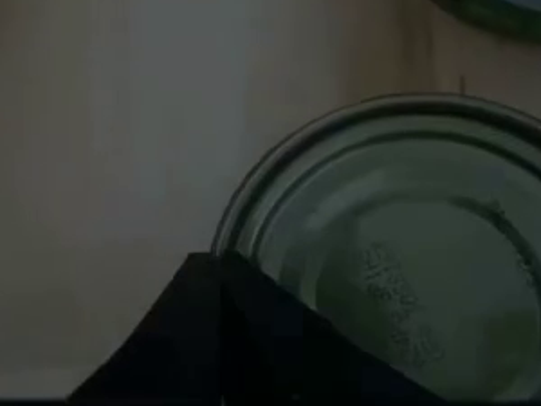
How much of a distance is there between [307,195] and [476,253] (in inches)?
1.63

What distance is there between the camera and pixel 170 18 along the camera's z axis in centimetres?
15.9

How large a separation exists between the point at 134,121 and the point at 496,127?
0.294 feet

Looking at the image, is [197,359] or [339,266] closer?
[197,359]

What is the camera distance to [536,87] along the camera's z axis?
157mm

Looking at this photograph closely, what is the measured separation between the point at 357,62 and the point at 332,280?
0.185ft

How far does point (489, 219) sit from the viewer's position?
5.93 inches

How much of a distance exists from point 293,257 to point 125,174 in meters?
0.049

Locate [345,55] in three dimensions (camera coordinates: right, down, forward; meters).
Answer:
(0.019, -0.039, 0.158)

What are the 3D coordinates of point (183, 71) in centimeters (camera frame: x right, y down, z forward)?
(-2.4, -3.6, 15.7)

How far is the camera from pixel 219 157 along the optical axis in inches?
6.12

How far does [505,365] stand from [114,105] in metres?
0.116

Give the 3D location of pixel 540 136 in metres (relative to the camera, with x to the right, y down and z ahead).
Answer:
(0.061, -0.016, 0.148)

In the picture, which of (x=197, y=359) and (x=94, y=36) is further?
(x=94, y=36)

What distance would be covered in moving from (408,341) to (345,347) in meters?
0.081

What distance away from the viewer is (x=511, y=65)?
0.158 meters

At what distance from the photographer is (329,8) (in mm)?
159

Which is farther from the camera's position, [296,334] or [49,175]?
[49,175]

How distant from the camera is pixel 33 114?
0.513 feet

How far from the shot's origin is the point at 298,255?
0.150 meters

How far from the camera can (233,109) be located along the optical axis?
157mm
